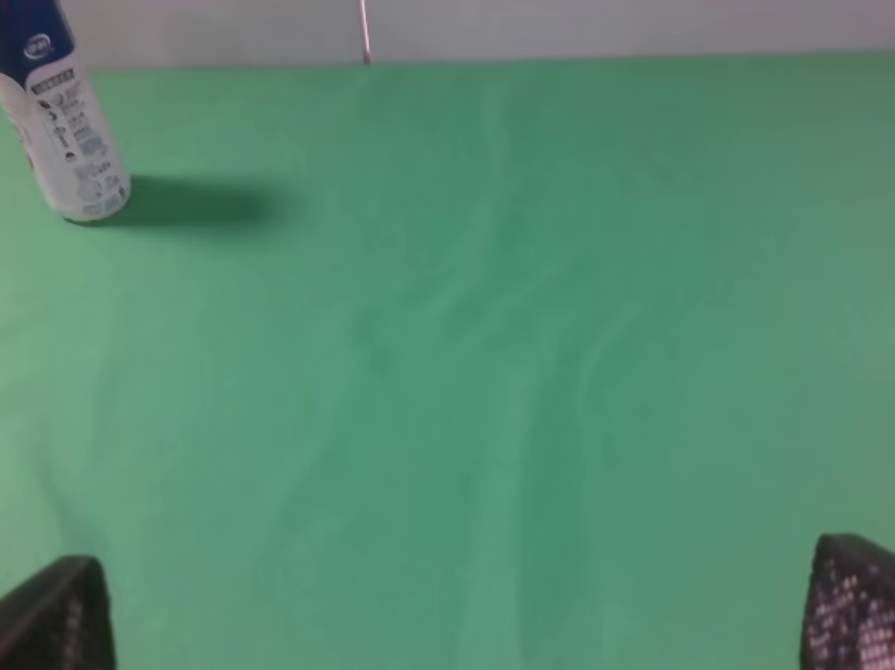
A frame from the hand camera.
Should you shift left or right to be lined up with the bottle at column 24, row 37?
left
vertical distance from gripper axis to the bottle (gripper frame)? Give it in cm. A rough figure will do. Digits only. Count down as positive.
-5
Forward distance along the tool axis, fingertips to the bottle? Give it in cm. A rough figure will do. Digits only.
39
